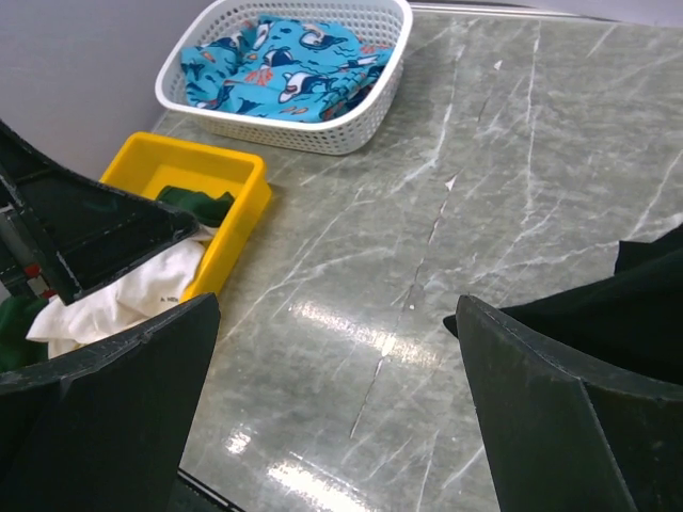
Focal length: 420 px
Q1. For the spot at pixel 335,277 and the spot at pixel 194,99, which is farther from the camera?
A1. spot at pixel 194,99

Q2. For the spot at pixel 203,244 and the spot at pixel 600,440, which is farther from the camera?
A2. spot at pixel 203,244

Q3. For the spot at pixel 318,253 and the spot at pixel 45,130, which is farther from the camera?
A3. spot at pixel 45,130

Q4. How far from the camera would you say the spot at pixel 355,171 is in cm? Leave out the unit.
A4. 55.5

